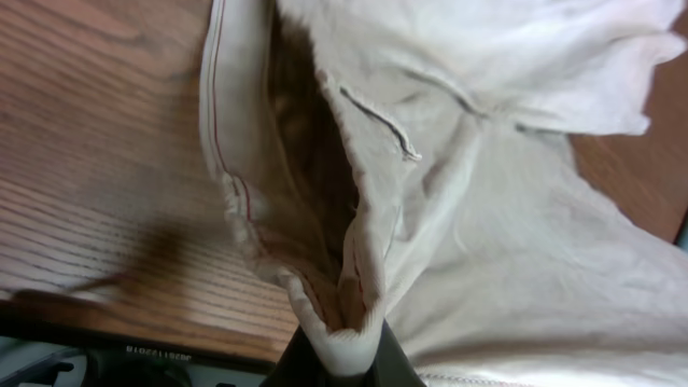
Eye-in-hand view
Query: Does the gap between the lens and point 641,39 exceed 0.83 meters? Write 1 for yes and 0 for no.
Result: 0
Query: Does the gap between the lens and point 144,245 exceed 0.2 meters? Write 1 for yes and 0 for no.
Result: 1
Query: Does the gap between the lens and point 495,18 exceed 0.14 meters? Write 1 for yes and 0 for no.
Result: 1
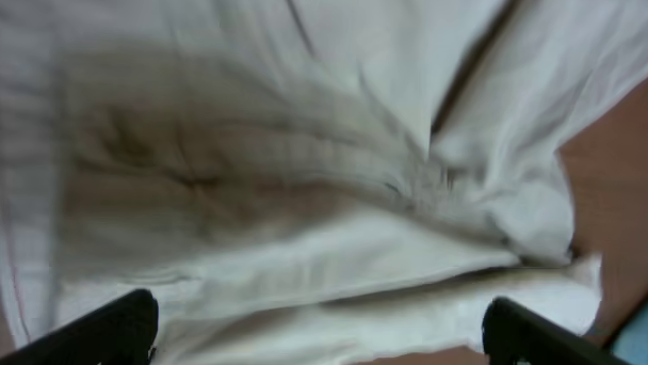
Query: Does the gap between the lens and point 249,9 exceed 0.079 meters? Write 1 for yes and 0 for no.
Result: 1
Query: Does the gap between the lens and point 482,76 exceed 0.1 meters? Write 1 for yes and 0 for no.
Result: 1
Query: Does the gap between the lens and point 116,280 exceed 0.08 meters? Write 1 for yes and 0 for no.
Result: 1
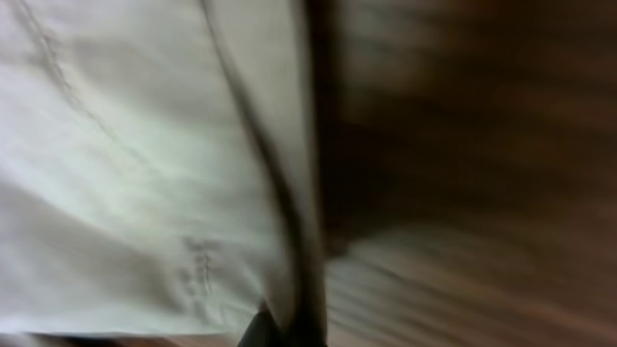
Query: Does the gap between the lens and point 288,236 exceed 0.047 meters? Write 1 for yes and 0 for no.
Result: 1
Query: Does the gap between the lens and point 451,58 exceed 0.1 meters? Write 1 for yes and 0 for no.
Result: 0
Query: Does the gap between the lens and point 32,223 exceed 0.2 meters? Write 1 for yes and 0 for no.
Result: 0
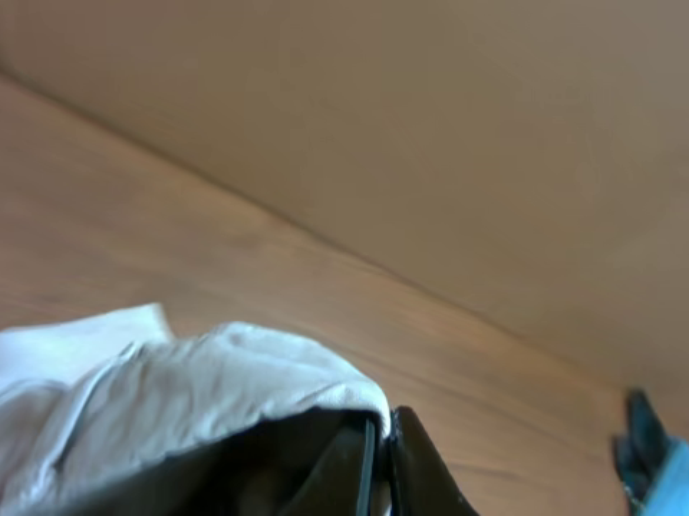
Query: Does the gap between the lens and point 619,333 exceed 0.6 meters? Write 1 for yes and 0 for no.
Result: 1
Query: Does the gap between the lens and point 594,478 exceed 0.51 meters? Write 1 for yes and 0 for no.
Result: 1
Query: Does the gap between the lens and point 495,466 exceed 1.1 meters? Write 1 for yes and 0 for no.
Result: 0
